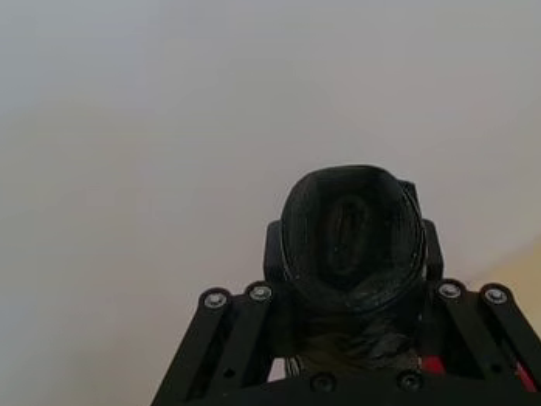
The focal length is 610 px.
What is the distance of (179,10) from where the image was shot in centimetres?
32.0

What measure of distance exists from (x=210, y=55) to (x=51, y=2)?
8.2 centimetres

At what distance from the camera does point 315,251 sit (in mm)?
158

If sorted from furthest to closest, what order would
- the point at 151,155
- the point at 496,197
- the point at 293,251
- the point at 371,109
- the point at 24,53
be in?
1. the point at 496,197
2. the point at 371,109
3. the point at 151,155
4. the point at 24,53
5. the point at 293,251

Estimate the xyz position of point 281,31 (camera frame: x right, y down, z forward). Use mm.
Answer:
(7, -99, 350)

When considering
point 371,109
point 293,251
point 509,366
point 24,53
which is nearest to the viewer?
point 509,366

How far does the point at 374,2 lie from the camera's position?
36.9cm

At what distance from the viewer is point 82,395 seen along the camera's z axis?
375 millimetres

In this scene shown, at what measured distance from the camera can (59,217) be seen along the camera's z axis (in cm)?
33.1

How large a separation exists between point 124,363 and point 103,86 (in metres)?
0.169

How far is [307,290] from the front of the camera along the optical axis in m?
0.154

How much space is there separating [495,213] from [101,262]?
0.317m

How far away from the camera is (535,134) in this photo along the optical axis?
18.97 inches

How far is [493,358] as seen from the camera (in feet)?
0.437

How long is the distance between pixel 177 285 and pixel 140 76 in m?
0.129

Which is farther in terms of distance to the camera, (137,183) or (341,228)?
(137,183)

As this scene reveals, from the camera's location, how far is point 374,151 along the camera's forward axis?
0.412 metres

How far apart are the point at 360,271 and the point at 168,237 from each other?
0.225m

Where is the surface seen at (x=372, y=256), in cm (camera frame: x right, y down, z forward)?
(2.6, 1.4, 15.6)

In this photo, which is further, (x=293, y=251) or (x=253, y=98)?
(x=253, y=98)

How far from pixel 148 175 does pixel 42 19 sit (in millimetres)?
96

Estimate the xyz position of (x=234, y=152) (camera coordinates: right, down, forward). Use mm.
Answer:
(-20, -30, 365)

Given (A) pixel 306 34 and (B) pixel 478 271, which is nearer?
(A) pixel 306 34
